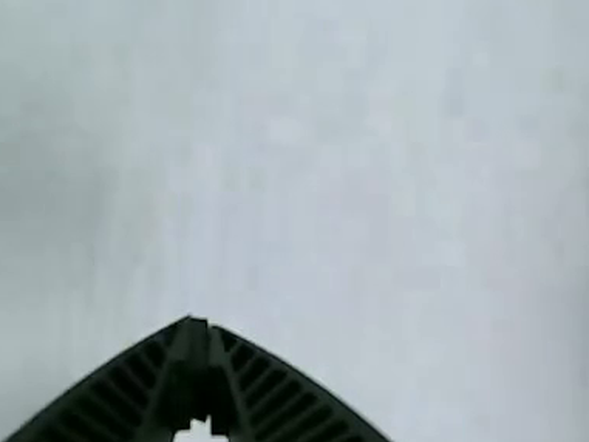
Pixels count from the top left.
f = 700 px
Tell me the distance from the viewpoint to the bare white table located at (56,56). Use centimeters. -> ~18.8 centimeters
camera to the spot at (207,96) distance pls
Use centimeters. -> ~18.8 centimeters
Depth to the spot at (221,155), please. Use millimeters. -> ~190 millimeters
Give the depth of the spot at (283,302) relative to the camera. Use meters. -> ~0.193 meters
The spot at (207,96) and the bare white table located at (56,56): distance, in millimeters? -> ~43 millimeters
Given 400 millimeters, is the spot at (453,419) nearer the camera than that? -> yes
